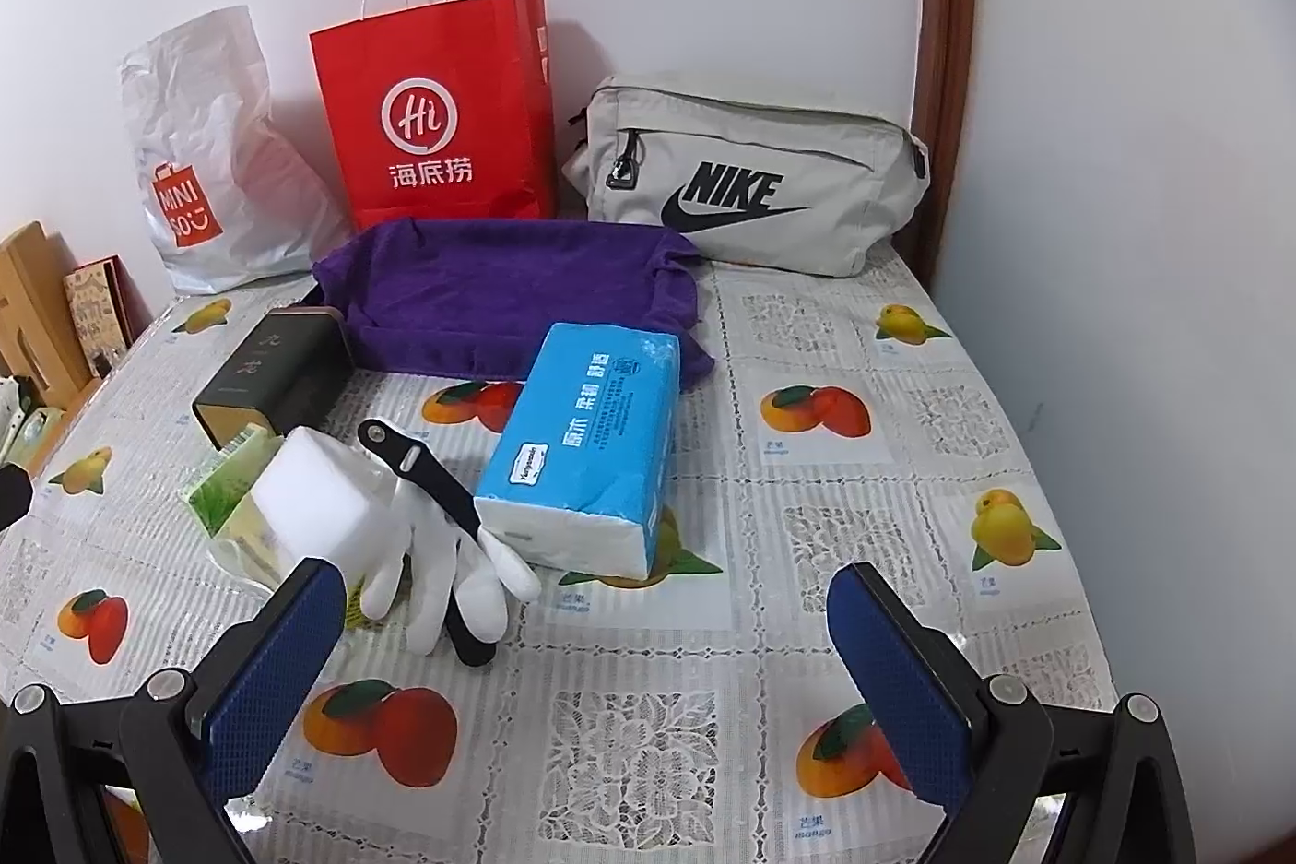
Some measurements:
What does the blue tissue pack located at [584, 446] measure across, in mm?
92 millimeters

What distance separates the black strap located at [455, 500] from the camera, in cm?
31.0 centimeters

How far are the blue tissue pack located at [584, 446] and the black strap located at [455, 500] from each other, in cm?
8.0 centimeters

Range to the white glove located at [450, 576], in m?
0.285 meters

